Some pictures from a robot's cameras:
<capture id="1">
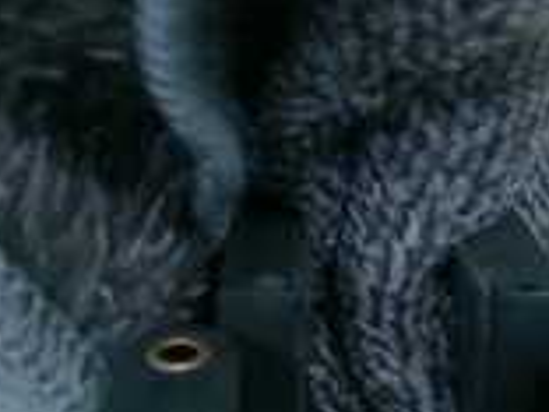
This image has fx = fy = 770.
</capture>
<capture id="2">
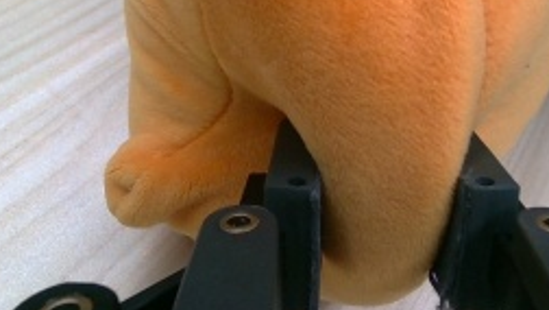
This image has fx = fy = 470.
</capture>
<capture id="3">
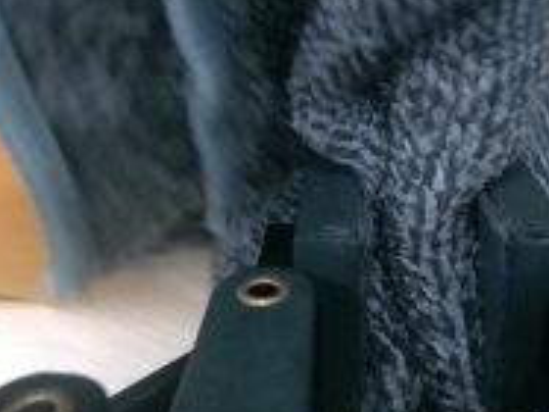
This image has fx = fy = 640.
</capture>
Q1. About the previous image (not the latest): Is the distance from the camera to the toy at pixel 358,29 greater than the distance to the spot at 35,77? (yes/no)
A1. No.

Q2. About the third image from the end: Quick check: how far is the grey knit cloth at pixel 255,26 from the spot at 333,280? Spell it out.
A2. Three centimetres.

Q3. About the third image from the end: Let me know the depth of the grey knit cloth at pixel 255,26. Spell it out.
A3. Eight centimetres.

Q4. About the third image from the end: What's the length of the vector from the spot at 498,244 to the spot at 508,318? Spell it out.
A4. One centimetre.

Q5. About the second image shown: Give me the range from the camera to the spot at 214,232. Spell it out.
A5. Seven centimetres.

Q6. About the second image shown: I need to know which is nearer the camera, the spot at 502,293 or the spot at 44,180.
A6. The spot at 502,293.

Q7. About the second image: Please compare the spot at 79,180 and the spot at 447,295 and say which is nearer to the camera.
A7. The spot at 447,295.

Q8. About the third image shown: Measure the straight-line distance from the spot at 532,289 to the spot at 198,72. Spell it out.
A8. Five centimetres.

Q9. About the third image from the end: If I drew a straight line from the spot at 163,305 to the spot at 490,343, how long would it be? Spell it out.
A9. Four centimetres.

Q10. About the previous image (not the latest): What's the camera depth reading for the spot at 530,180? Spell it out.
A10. Eighteen centimetres.

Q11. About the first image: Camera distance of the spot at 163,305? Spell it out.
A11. Nine centimetres.

